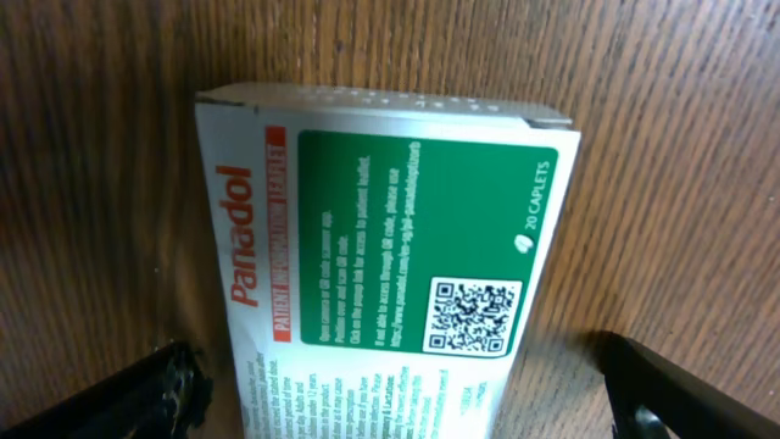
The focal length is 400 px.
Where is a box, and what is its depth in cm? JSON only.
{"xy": [385, 193], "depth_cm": 5.3}
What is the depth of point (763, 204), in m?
0.081
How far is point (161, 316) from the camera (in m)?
0.099
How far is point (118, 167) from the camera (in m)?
0.084
